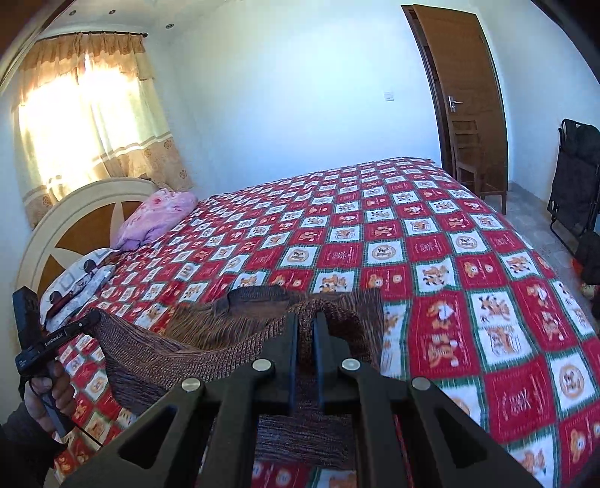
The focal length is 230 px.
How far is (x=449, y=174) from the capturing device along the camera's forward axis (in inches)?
69.99

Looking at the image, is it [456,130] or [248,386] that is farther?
[456,130]

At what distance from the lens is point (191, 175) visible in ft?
6.60

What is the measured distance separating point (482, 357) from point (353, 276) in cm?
27.5

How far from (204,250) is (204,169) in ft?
6.30

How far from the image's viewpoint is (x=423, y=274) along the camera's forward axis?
369 millimetres

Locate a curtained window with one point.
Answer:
(90,113)

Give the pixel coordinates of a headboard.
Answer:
[86,214]

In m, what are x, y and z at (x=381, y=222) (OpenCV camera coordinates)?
(0.204, -0.094, 0.571)

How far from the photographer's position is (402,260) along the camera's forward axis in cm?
42.0

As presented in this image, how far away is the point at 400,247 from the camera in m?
0.46

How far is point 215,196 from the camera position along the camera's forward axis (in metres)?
1.61

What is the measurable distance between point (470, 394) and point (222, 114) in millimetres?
2633

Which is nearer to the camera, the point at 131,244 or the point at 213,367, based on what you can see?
the point at 213,367

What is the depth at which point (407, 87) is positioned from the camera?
1515 millimetres

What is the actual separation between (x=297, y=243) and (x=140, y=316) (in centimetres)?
47.5

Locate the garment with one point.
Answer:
(210, 349)

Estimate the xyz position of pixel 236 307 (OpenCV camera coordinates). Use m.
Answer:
(-0.127, 0.096, 0.428)

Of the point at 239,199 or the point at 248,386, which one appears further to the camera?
the point at 239,199

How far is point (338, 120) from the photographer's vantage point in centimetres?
184.2
